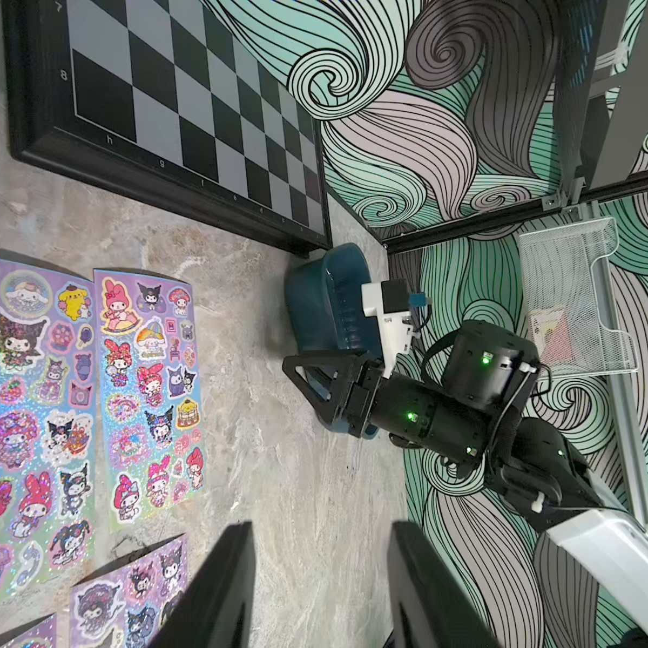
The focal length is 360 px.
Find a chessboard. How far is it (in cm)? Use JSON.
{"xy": [147, 109], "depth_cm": 26.8}
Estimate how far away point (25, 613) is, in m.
0.203
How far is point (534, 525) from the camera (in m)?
0.326
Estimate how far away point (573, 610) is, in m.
0.683
